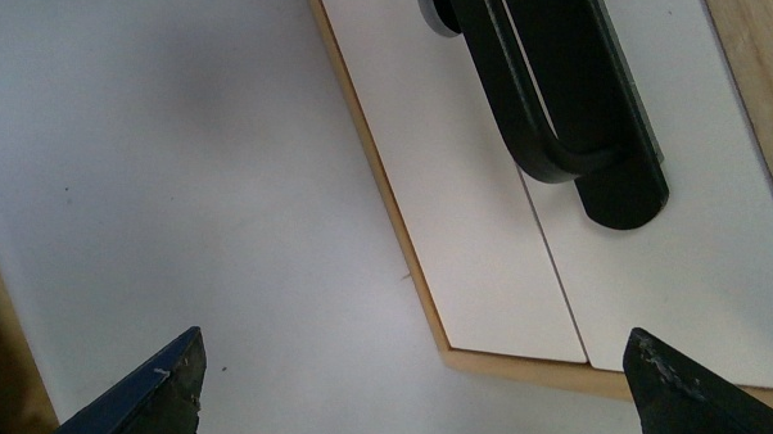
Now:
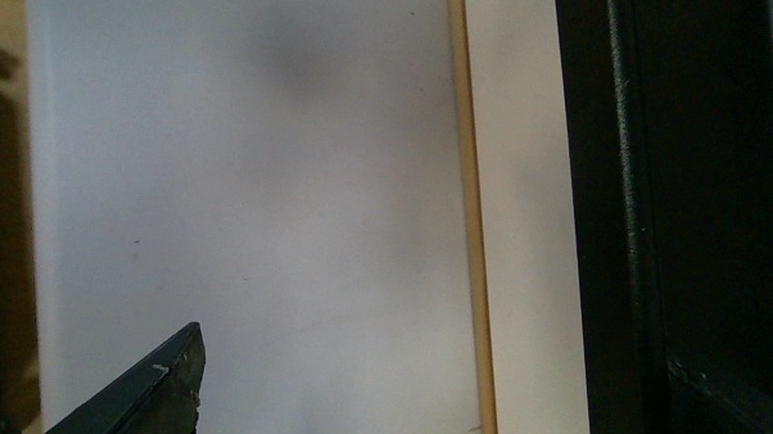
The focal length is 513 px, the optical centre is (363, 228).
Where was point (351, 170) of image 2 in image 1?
[244, 101]
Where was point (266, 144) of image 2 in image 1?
[166, 95]
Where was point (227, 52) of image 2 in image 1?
[112, 27]
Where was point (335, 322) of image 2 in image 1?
[265, 225]
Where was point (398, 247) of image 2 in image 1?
[301, 154]
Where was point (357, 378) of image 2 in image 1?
[296, 265]
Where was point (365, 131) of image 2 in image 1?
[247, 68]
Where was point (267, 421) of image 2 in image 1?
[231, 315]
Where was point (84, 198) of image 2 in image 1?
[23, 170]
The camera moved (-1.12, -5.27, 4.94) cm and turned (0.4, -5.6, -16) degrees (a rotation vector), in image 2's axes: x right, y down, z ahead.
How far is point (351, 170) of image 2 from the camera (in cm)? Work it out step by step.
Same point in image 1: (244, 101)
Lens distortion: small
Corrected for the turn = (244, 101) rotated by (-0.4, 5.6, 16) degrees = (334, 86)
Disparity in y = 86 - 170 = -84 px
Pixels from centre = 86 - 228 = -142 px
Depth = (focal length × move down - pixels from centre × move ahead) / disparity = (513 × (-5.27) - (-142) × 4.94) / (-84) = (-2703.51 - (-701.48)) / (-84) = -2002.03 / (-84) = 23.8 cm
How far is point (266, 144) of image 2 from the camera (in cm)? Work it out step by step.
Same point in image 1: (166, 95)
Lens distortion: small
Corrected for the turn = (166, 95) rotated by (-0.4, 5.6, 16) degrees = (263, 62)
Disparity in y = 62 - 144 = -82 px
Pixels from centre = 62 - 228 = -166 px
Depth = (focal length × move down - pixels from centre × move ahead) / disparity = (513 × (-5.27) - (-166) × 4.94) / (-82) = (-2703.51 - (-820.04)) / (-82) = -1883.47 / (-82) = 23.0 cm
